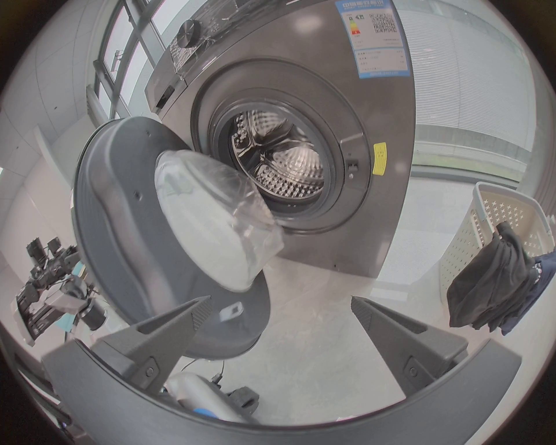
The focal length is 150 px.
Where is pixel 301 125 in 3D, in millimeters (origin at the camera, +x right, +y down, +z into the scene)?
(38, -159, 221)

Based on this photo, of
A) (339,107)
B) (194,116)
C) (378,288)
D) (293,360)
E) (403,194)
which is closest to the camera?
(339,107)

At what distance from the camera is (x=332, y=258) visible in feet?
1.643

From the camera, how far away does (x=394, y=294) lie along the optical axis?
0.427 m

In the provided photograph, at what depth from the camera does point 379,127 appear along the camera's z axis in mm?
165

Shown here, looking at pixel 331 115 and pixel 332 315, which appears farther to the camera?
pixel 332 315

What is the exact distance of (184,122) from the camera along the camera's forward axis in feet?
1.006

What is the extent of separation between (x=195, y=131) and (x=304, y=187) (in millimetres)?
377

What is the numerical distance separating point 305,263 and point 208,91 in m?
0.653

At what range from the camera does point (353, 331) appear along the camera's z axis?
0.405m

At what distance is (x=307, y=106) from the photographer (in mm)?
195

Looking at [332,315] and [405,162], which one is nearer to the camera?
[405,162]

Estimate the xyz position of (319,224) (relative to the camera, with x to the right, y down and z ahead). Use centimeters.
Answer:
(11.2, 0.7, 40.0)

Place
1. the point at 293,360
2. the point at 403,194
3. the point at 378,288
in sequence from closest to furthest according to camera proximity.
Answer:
1. the point at 403,194
2. the point at 293,360
3. the point at 378,288

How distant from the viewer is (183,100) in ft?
0.820

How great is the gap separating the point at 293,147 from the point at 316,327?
69.1 cm

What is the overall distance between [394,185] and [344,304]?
1.474 feet

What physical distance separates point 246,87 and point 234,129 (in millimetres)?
160

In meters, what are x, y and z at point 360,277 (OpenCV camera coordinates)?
(0.319, 0.214, 0.521)

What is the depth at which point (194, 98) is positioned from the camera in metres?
0.239

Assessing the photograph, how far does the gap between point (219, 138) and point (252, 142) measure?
1.139ft

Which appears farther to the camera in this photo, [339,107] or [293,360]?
[293,360]

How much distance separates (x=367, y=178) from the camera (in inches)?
9.27
